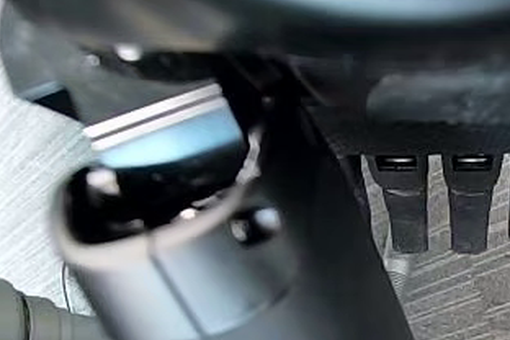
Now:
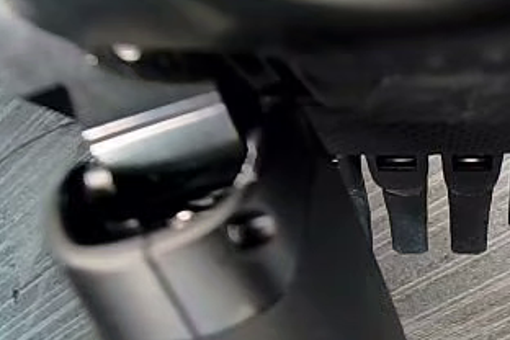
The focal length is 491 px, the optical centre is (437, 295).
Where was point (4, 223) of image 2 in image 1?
hidden
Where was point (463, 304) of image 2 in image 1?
out of view
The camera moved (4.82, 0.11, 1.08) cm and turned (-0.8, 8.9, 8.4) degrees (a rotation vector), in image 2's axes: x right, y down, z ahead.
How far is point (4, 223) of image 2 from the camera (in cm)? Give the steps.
In image 1: hidden, so can't triangulate
Depth: about 93.2 cm
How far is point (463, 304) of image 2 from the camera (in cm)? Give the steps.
In image 1: out of view, so can't triangulate
Depth: about 64.5 cm
